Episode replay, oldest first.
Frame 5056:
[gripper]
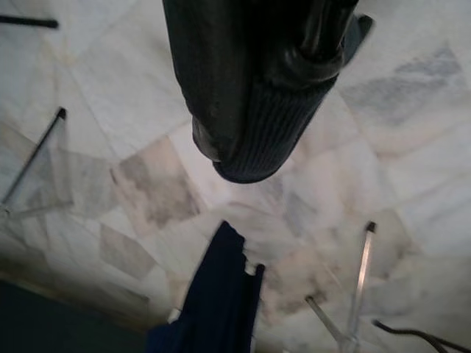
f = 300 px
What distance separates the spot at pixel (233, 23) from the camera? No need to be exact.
8cm
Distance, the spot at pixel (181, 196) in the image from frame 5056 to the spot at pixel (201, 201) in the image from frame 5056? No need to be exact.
6cm
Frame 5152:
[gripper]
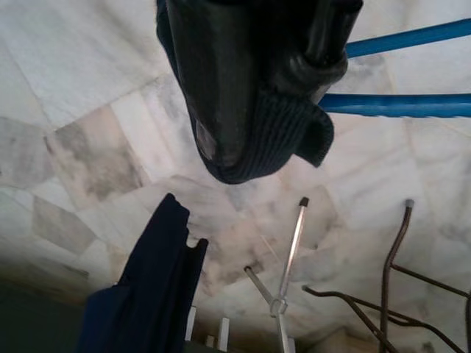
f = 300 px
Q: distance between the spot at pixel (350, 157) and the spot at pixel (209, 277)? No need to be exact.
58cm
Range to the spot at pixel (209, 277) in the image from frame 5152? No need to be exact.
87cm
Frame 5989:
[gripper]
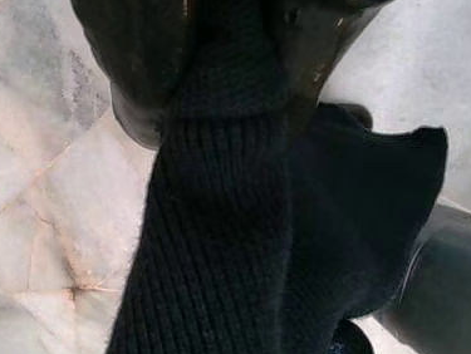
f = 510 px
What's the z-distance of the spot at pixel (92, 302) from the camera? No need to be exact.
85cm
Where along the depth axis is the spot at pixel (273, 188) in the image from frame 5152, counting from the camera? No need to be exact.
92cm
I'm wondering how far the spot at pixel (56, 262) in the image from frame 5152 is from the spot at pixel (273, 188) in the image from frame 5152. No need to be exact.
67cm
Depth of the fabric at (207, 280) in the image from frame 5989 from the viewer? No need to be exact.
6cm
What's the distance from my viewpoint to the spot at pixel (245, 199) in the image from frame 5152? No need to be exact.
90cm
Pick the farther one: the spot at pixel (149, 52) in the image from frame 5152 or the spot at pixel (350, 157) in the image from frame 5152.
The spot at pixel (350, 157) in the image from frame 5152
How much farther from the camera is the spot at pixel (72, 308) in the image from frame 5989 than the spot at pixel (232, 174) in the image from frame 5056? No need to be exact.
76cm
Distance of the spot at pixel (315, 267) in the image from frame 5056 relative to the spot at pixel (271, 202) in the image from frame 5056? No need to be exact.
23cm
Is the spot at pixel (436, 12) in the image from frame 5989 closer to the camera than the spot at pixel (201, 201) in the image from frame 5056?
Yes
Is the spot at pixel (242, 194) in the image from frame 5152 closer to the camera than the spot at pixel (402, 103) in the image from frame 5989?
No
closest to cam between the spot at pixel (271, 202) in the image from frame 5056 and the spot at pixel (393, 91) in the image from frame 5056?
The spot at pixel (393, 91) in the image from frame 5056
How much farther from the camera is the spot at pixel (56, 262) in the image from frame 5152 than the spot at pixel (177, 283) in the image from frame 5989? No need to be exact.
79cm
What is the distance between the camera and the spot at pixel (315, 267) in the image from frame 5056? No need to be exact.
87cm
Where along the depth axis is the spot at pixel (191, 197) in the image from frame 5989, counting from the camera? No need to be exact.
6cm
